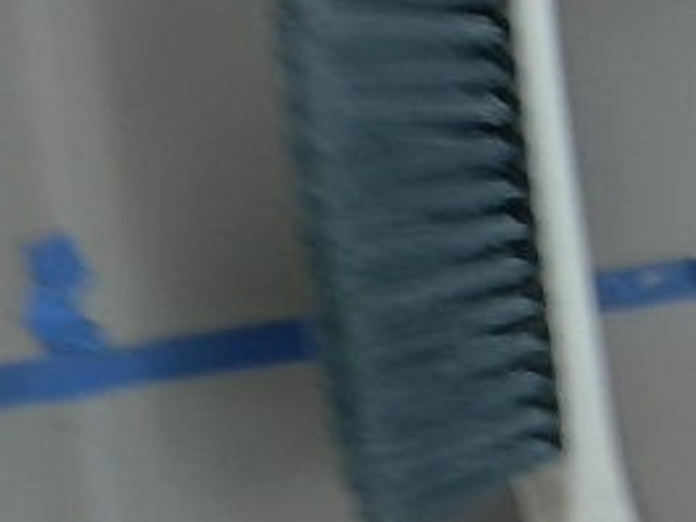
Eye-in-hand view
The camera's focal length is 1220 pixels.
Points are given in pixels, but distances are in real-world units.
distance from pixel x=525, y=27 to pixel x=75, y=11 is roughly 10cm
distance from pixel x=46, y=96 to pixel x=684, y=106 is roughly 15cm
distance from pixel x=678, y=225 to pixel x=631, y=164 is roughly 2cm
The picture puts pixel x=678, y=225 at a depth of 29cm.
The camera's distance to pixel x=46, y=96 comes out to 25cm.
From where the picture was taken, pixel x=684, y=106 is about 29cm away.
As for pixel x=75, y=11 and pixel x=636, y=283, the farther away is pixel x=636, y=283.
